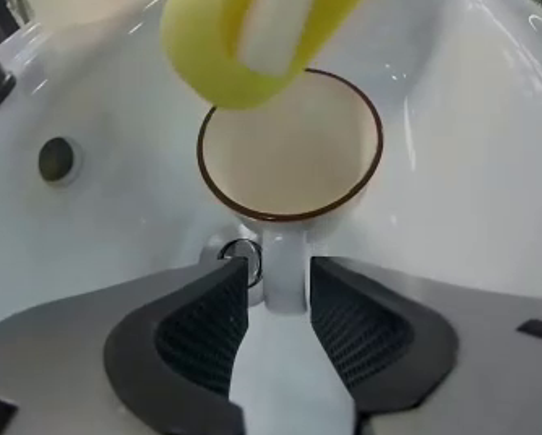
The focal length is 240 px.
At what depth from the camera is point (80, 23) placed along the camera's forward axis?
93 mm

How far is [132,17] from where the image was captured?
101 mm

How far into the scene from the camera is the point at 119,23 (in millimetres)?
97

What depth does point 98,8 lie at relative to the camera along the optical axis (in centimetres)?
8.9
